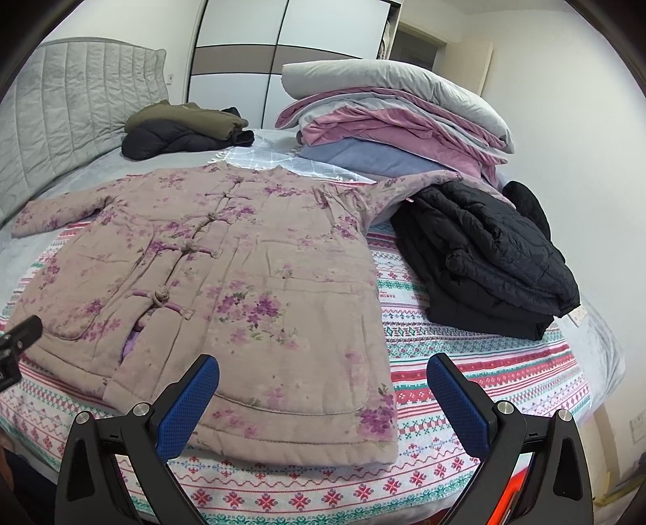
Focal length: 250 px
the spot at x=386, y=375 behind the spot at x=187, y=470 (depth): 94 millimeters
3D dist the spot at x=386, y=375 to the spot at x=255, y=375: 134 millimeters
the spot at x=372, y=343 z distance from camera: 274 millimeters
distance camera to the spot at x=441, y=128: 682 millimeters
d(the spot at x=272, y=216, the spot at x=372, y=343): 312 millimeters
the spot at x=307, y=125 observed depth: 728 millimeters
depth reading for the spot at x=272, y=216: 460 millimeters
